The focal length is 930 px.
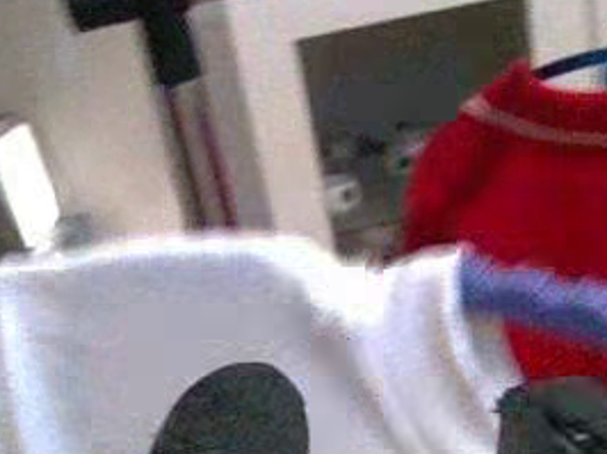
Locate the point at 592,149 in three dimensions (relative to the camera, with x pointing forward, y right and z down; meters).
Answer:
(0.472, 0.145, -0.038)

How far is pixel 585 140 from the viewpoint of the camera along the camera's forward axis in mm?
473

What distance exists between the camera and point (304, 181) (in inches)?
39.19

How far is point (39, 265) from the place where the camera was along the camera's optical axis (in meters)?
0.185

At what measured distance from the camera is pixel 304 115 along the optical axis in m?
0.970

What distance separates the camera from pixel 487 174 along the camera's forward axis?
0.535 m

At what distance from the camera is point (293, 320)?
0.150m

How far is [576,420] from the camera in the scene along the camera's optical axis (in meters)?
0.081

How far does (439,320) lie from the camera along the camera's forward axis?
0.460 ft

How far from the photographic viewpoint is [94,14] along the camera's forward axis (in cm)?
43.3

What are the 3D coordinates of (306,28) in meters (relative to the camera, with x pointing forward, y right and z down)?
(0.947, 0.006, -0.192)
